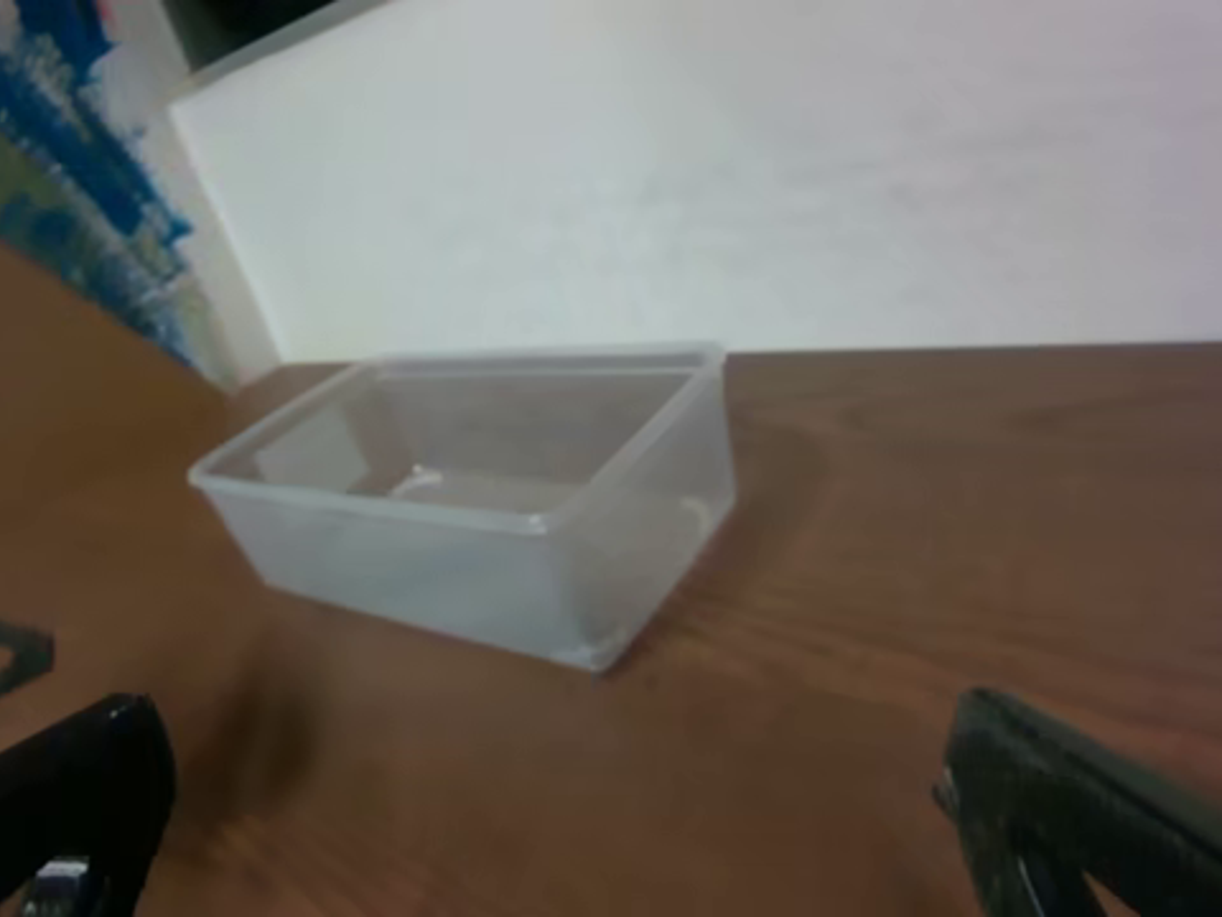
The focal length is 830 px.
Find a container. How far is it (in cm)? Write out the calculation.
Position in the image: (576, 454)
Endpoints: (226, 522), (730, 504)
Size in pixels = √((730 - 226)² + (522 - 504)²) = 504 px
True size ≈ 31.4 cm
Distance = focal length × true size / size in pixels = 830 × 31.4 / 504 = 51.7 cm
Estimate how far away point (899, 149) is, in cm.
53.8
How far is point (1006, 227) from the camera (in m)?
0.528
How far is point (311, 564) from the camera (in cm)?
50.4
